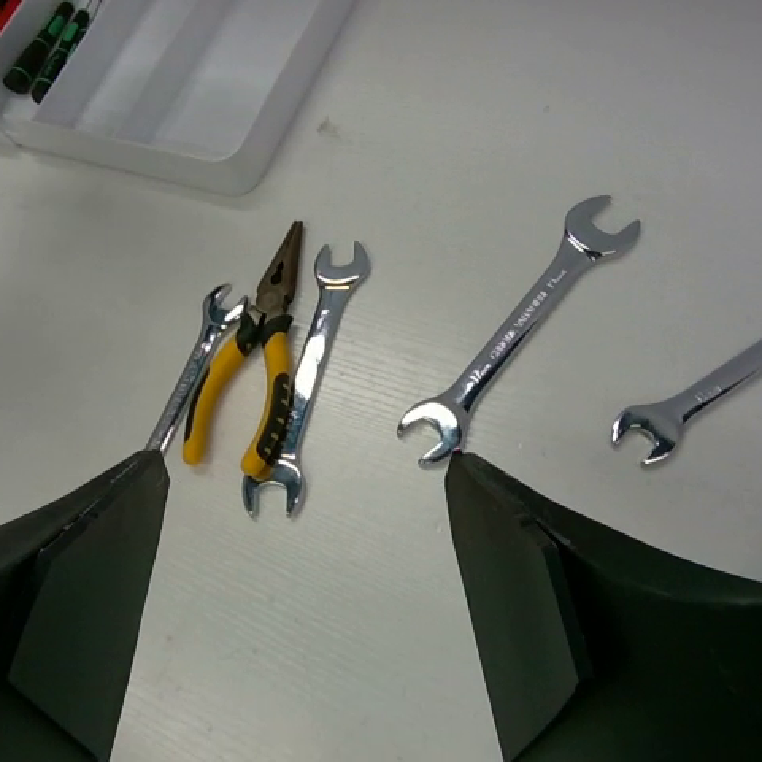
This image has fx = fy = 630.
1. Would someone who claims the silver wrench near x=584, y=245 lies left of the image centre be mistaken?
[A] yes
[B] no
A
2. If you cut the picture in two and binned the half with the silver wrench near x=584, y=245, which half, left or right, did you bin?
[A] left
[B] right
B
